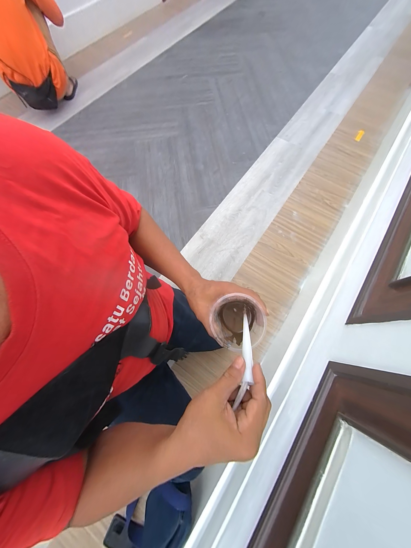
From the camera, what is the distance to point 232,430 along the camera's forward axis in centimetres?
20.1

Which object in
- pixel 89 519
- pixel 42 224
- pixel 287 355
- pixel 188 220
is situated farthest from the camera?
pixel 188 220

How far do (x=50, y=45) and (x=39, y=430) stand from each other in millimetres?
1854

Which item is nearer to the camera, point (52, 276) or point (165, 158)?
point (52, 276)

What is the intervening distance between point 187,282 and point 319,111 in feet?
5.56

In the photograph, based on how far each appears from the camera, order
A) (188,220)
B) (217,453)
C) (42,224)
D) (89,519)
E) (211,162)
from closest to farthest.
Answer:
1. (42,224)
2. (217,453)
3. (89,519)
4. (188,220)
5. (211,162)

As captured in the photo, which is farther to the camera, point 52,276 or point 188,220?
point 188,220

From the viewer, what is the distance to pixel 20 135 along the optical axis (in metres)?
0.17

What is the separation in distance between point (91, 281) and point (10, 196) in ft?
0.33

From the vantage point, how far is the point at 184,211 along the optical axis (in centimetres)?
109.0

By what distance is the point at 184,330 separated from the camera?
570 millimetres

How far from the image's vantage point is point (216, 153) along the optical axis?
1231 mm

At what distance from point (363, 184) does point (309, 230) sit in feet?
1.64

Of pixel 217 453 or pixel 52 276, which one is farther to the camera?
pixel 217 453

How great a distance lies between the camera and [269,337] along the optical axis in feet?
2.75

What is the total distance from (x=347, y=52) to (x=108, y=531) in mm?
3088

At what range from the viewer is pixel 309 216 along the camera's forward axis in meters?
1.03

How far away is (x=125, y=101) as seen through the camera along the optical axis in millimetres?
1348

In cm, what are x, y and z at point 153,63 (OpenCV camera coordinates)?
(-43.5, -174.6, 152.4)

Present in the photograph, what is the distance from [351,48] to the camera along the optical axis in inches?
56.37

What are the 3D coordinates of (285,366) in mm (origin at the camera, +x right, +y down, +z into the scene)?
(262, 301, 600)

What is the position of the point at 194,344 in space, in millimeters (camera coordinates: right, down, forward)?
(-37, 237, 615)

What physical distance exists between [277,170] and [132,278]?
1.20 m
